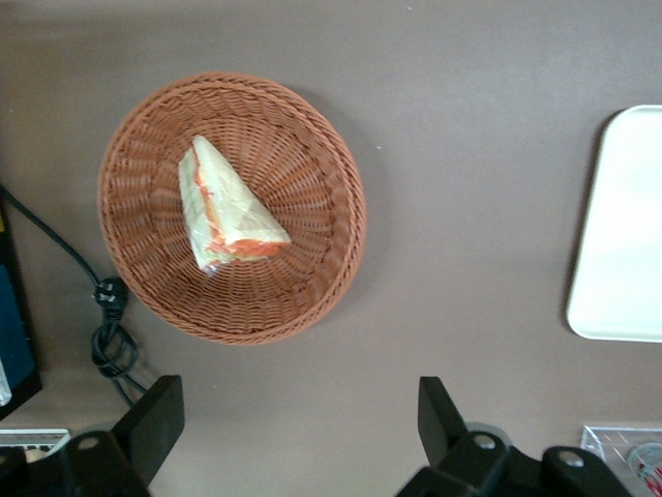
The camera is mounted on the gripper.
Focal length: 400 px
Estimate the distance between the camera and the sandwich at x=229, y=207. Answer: 15.1 in.
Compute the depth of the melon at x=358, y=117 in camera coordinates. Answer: I can't spot any melon.
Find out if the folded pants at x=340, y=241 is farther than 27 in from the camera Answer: I can't tell, because I don't see any folded pants.
